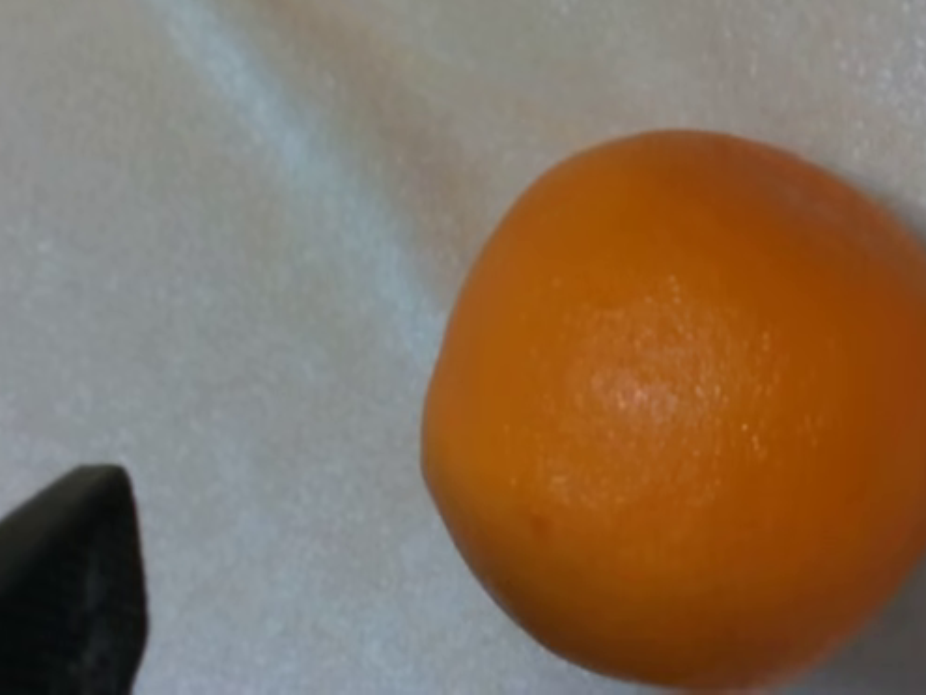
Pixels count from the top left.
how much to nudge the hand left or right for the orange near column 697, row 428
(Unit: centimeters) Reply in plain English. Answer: The side offset from the fingertips to the orange near column 697, row 428 works out to 1.9 centimeters right.
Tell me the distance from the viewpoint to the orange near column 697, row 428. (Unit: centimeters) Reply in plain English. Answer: The orange near column 697, row 428 has a depth from the camera of 13.5 centimeters.
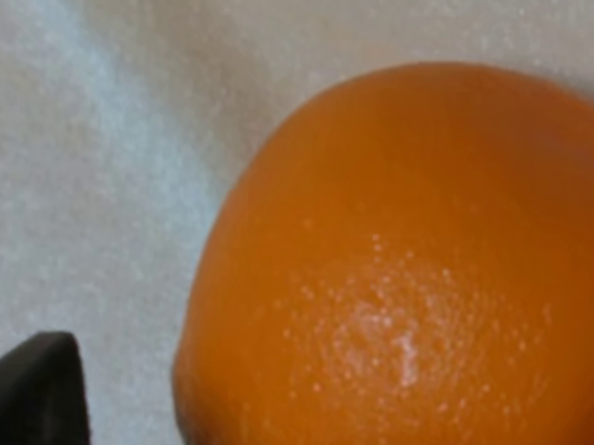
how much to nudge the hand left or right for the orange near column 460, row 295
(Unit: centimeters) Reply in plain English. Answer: The side offset from the fingertips to the orange near column 460, row 295 works out to 0.6 centimeters right.
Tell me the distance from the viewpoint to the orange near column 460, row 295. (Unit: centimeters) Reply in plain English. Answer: The orange near column 460, row 295 has a depth from the camera of 9.6 centimeters.
